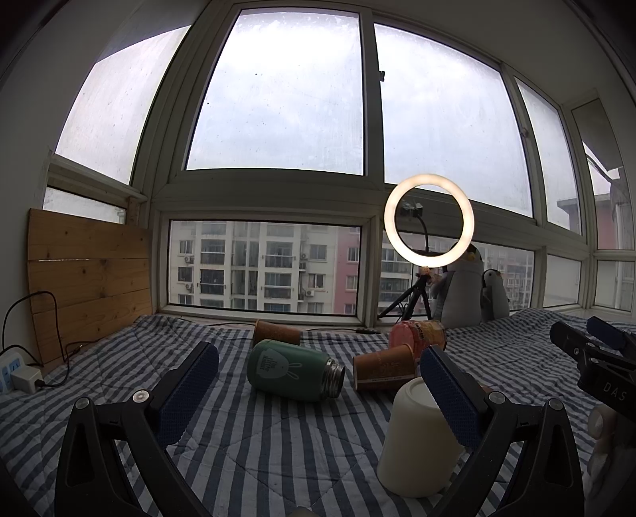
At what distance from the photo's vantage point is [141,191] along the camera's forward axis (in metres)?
0.61

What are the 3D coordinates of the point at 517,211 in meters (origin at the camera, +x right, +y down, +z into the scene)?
(0.921, -0.232, 0.843)

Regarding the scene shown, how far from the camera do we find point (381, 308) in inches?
30.23

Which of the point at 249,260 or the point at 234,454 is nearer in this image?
the point at 234,454

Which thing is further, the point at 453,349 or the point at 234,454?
the point at 453,349

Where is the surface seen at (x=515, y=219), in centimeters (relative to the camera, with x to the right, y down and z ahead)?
(82.2, -17.5, 77.0)

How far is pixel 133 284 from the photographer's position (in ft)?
1.79

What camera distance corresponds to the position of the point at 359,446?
198 mm

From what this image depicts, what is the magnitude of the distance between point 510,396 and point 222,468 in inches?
15.64

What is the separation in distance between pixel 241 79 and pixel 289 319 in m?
0.87

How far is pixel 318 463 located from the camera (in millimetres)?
170

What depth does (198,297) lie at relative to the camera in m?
0.74

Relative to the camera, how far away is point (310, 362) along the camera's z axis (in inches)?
11.39

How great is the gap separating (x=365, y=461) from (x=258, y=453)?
10.5cm

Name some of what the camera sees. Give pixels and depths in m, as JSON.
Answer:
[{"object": "cream white cup", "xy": [418, 442], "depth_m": 0.126}, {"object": "green bottle", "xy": [293, 370], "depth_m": 0.283}]

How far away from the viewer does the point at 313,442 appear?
203mm

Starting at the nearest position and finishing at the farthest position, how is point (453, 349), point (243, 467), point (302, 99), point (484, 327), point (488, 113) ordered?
1. point (243, 467)
2. point (453, 349)
3. point (484, 327)
4. point (302, 99)
5. point (488, 113)

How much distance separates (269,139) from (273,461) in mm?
797
